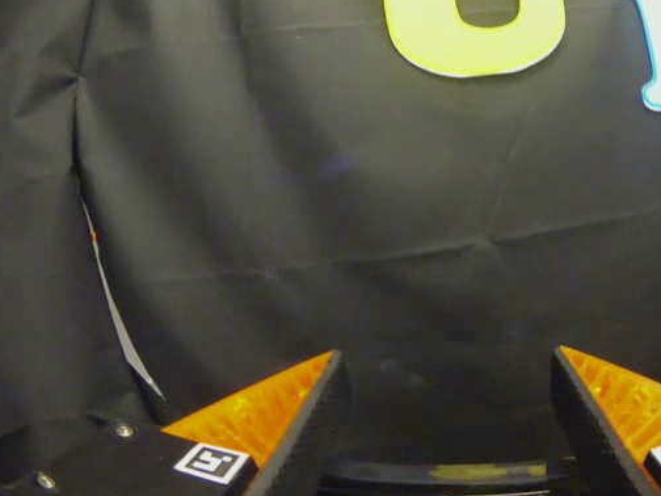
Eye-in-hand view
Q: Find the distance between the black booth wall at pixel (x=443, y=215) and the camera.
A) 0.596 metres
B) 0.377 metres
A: A
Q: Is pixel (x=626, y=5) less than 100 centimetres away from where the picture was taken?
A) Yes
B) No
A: A
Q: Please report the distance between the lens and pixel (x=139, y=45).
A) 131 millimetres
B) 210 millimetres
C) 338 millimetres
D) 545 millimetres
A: D
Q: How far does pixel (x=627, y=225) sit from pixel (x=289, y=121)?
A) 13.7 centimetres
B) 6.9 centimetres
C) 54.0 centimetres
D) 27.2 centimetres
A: C
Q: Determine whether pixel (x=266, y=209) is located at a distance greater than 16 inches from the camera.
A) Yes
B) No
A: A
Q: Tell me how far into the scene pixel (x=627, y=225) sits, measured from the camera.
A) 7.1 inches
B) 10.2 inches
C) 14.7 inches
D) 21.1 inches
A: D
